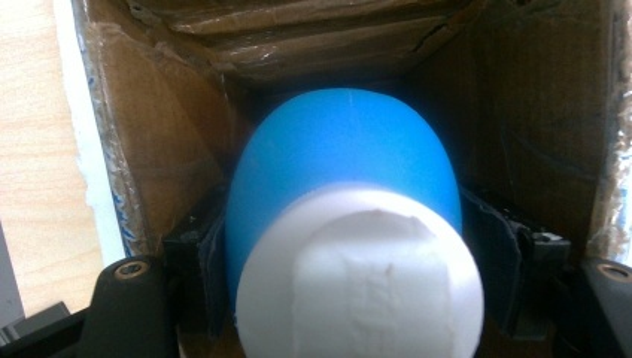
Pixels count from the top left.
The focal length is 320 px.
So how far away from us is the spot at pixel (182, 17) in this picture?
0.086m
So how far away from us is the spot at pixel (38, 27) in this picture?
0.231m
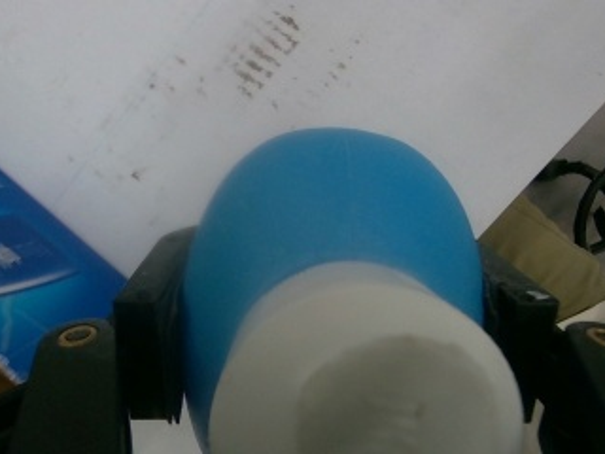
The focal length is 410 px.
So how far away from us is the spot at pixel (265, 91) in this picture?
0.339m
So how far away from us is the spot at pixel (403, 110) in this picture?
0.346m
